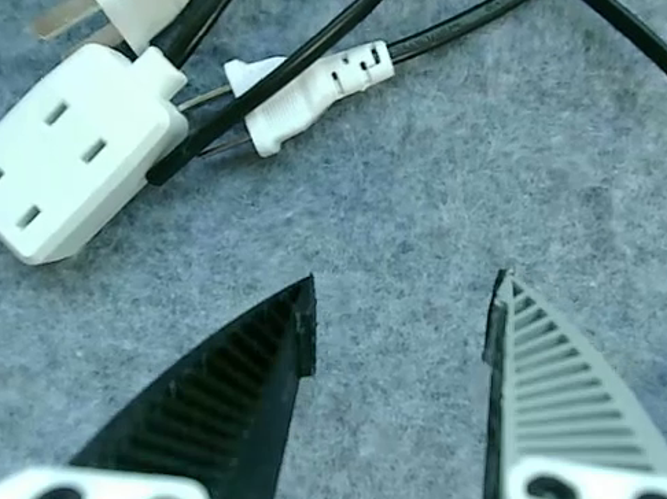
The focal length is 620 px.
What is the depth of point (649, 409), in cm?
16.9
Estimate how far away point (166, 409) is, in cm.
9.2
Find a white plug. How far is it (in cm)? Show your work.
Location: (67, 156)
Opposite edges: (27, 92), (131, 196)
Span in pixels = √((131 − 27)² + (196 − 92)²) = 147 px
Physical span ≈ 3.4 cm
Distance from the camera = focal length × physical span / span in pixels = 620 × 3.4 / 147 = 14.3 cm
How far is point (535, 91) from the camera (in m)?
0.166
